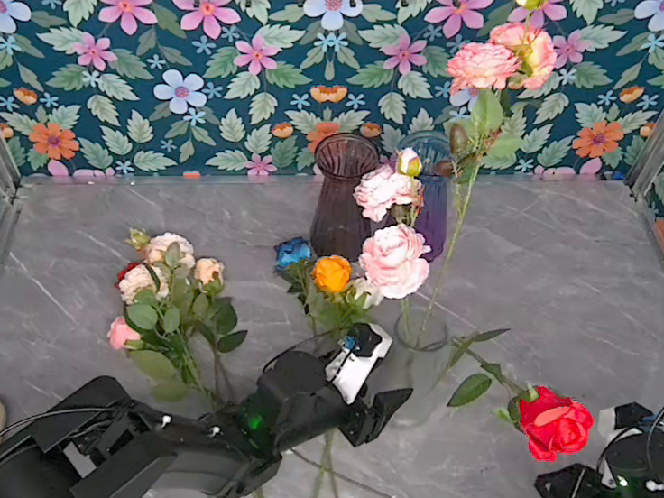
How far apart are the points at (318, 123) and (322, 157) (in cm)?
20.0
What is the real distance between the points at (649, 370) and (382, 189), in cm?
55.3
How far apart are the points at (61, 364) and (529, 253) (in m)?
0.777
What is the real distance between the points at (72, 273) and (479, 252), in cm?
68.3
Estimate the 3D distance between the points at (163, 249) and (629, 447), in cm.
67.4
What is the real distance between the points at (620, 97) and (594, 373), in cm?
47.6
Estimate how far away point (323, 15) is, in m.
1.009
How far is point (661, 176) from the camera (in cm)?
120.5
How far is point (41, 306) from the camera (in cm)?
105.5
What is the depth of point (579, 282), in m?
1.087
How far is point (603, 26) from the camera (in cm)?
102.6
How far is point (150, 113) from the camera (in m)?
1.149
